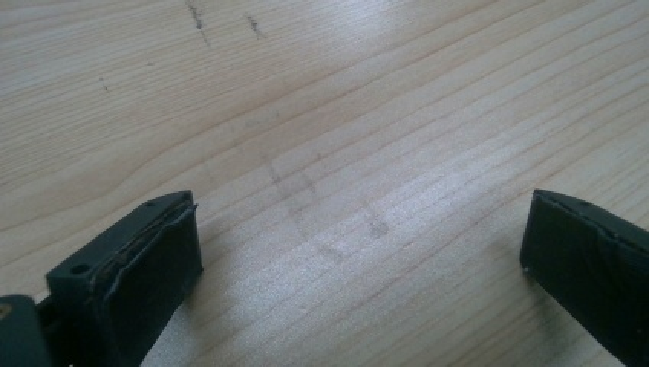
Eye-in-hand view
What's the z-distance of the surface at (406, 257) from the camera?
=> The depth is 97 mm.
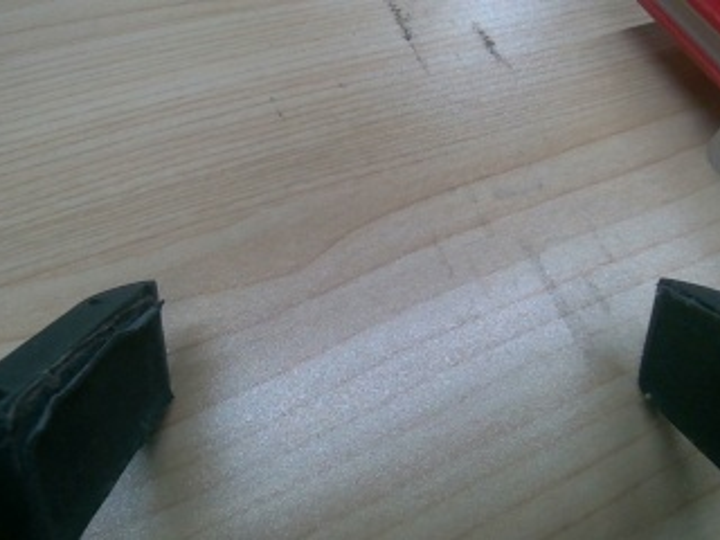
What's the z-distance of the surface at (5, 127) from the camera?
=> The depth is 125 mm.
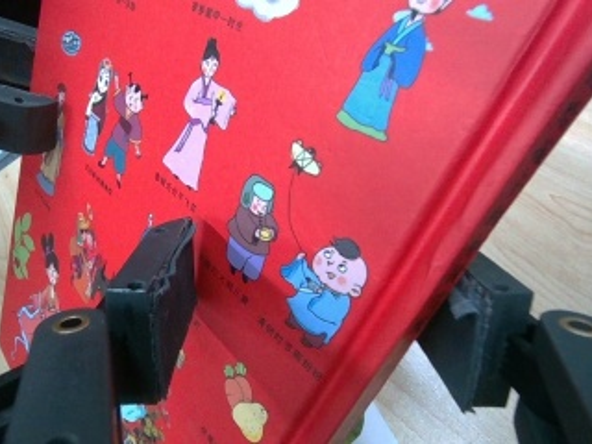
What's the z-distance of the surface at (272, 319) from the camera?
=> The depth is 79 mm.
